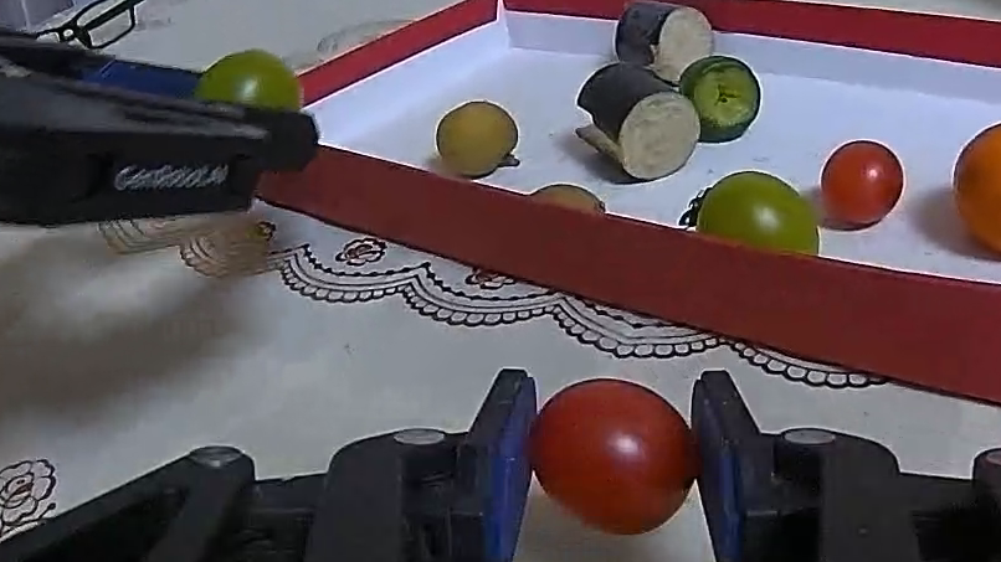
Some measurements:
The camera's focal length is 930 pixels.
A gripper closing on the small red tomato seen at column 860, row 176 needs an opening of about 2.6 centimetres.
The estimated depth of the green tomato seen at column 756, row 210 from the camera is 24.9 centimetres.
